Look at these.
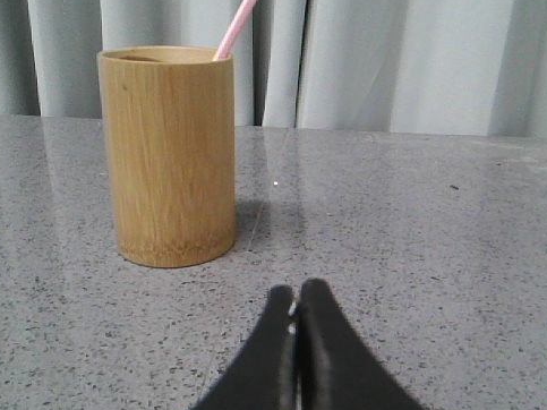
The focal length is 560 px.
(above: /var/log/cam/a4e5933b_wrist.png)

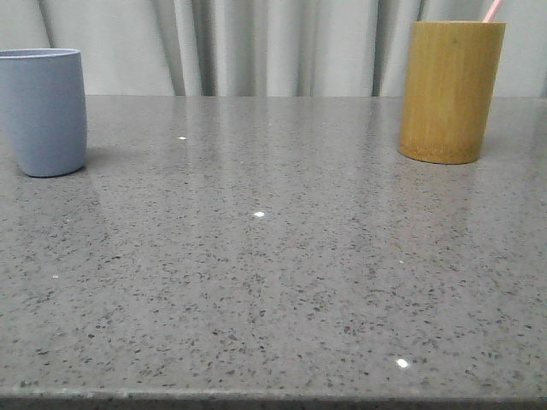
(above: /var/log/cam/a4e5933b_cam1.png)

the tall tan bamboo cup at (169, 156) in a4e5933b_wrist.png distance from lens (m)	0.326
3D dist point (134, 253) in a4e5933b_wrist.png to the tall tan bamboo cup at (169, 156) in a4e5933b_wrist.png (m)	0.072
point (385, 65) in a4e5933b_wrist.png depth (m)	0.685
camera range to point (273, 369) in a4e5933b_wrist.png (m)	0.082
